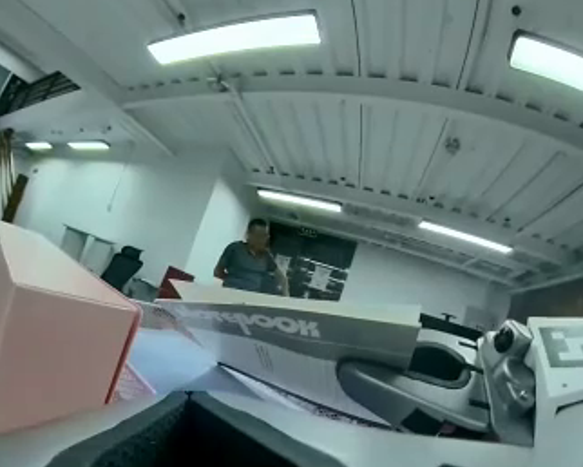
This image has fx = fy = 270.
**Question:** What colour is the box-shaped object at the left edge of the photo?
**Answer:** Pink

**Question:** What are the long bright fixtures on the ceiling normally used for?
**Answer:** They are used to light up the room.

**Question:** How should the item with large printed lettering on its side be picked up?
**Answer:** Grip it gently by its edges and keep it level so it doesn't bend or knock over the things around it.

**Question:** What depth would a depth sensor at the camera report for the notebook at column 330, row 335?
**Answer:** about 0.19m

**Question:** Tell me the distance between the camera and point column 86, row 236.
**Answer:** about 3.40m

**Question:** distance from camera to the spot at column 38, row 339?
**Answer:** about 0.07m

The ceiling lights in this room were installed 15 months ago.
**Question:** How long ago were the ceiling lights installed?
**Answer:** 15 months ago

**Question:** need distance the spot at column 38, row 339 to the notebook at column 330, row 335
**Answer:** about 0.17m

